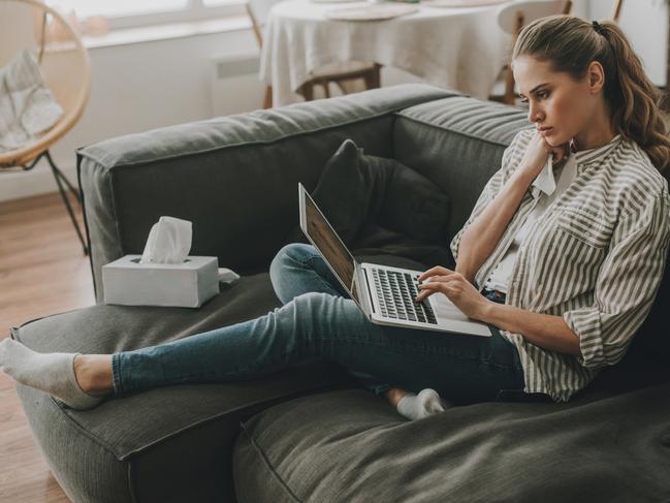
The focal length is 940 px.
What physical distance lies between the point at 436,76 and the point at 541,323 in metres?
2.34

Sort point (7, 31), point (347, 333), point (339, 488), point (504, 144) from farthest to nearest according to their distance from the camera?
point (7, 31), point (504, 144), point (347, 333), point (339, 488)

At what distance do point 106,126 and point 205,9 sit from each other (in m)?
0.94

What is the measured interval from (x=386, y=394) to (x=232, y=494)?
1.16 feet

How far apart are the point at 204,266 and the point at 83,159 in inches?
19.4

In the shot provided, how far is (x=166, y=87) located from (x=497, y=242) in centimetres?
312

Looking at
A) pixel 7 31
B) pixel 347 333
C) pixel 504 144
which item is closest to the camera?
pixel 347 333

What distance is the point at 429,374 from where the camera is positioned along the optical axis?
1.71 metres

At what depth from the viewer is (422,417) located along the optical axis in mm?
1601

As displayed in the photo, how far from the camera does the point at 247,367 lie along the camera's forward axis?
1.79 meters

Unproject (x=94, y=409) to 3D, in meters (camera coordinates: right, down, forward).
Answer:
(-0.46, 0.30, 1.79)

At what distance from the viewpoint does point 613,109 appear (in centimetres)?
177

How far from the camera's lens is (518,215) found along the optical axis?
192cm

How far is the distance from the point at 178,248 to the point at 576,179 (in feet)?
2.96

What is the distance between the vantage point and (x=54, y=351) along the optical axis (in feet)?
6.49

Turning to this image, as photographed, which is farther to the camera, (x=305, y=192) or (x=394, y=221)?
(x=394, y=221)

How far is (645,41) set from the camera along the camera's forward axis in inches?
216

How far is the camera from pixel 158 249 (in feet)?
7.07

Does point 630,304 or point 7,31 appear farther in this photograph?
point 7,31

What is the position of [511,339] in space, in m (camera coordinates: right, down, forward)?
(0.32, 0.16, 1.71)

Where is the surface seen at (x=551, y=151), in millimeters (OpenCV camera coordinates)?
(429, -198, 1859)

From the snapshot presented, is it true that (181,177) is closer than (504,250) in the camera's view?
No

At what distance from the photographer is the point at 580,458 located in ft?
4.69
